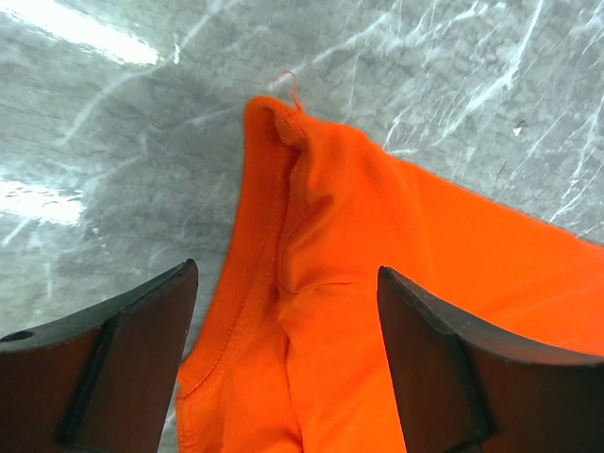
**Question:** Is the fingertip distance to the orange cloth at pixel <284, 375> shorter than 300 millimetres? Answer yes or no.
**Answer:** Yes.

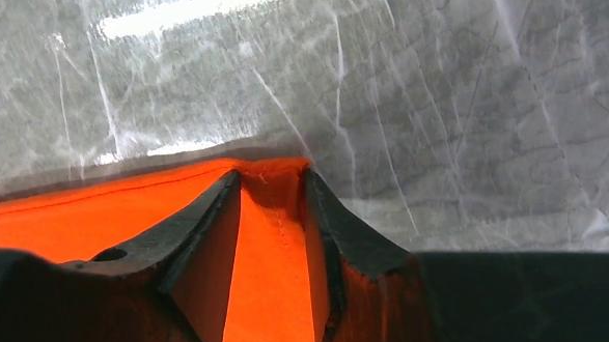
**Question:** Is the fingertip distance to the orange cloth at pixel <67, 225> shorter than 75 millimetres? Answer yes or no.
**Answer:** No.

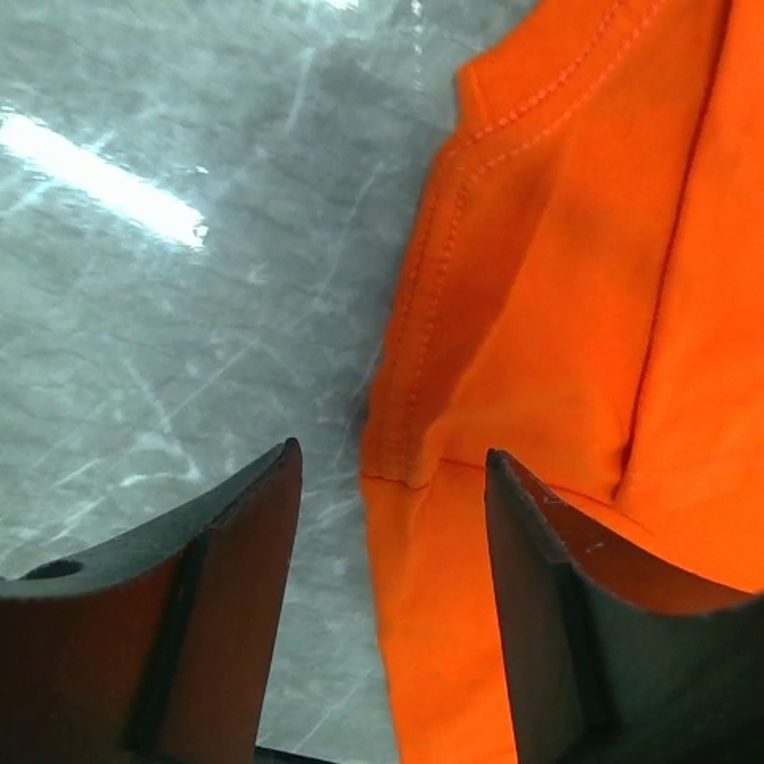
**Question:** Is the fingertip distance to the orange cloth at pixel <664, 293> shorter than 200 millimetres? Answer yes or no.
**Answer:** Yes.

